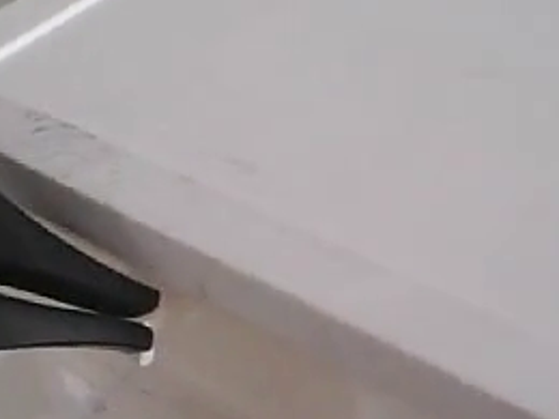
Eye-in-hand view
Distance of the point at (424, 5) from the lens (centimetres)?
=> ~34.2 centimetres.
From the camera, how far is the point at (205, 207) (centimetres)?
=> ~26.7 centimetres.
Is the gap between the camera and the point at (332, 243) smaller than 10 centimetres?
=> No.
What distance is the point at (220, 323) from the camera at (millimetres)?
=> ~308 millimetres.
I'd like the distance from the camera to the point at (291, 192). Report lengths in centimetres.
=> ~27.3 centimetres.
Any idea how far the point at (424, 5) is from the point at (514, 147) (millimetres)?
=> ~82 millimetres.
